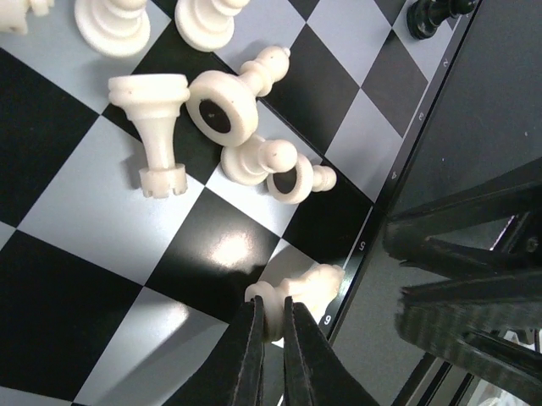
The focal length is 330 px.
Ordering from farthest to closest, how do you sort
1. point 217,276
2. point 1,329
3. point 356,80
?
point 356,80, point 217,276, point 1,329

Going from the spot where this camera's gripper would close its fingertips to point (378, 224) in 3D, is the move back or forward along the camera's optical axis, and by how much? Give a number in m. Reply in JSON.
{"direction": "forward", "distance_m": 0.040}

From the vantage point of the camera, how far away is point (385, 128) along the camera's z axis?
134 mm

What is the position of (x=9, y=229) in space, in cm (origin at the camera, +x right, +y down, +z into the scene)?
(-5.7, 0.5, 7.1)

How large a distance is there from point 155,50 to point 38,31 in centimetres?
2.5

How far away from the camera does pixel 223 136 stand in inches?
3.44

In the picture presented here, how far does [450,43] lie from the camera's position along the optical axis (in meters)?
0.156

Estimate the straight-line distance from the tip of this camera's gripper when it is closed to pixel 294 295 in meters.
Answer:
0.009

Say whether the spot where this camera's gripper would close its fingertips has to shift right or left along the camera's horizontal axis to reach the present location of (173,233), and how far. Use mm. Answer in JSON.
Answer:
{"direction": "left", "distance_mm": 28}

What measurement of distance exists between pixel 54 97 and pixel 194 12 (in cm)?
3.9

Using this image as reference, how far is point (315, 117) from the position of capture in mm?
114

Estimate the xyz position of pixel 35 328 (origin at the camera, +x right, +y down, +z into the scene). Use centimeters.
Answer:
(-5.4, 2.8, 7.5)

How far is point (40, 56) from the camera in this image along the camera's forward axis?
0.072 metres

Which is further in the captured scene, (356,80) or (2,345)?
(356,80)

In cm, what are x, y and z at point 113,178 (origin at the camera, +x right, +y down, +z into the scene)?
(-3.9, -0.7, 8.2)

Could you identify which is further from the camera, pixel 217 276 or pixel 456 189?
pixel 456 189

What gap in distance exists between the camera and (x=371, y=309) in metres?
0.158

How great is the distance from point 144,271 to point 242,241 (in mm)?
30

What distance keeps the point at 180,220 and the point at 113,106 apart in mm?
33

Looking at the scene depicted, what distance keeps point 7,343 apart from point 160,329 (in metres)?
0.033

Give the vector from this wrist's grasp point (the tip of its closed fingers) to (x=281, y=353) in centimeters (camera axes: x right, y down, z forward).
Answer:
(0.2, 1.8, 1.7)

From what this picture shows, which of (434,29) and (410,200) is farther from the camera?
(410,200)

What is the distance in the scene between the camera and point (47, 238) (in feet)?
0.246

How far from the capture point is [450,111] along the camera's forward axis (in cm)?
18.4

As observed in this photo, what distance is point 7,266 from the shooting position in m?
0.072

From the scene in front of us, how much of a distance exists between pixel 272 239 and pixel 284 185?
19 millimetres

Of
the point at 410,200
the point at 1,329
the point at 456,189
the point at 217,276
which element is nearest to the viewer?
the point at 1,329
